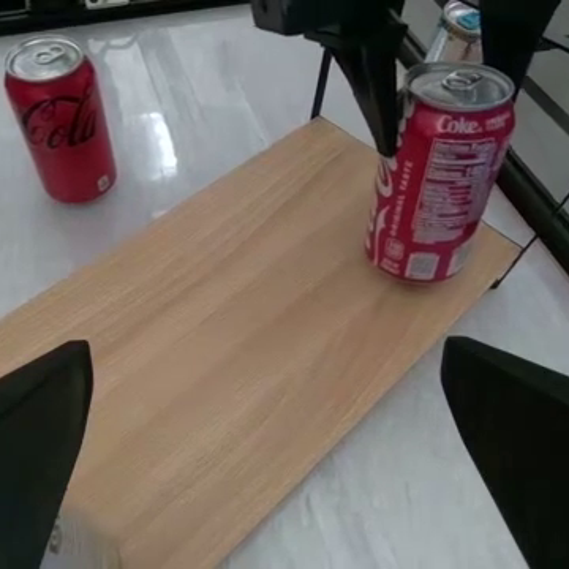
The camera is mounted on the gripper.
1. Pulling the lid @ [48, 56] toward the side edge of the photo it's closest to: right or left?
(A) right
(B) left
(B)
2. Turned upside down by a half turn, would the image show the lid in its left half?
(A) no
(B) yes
(A)
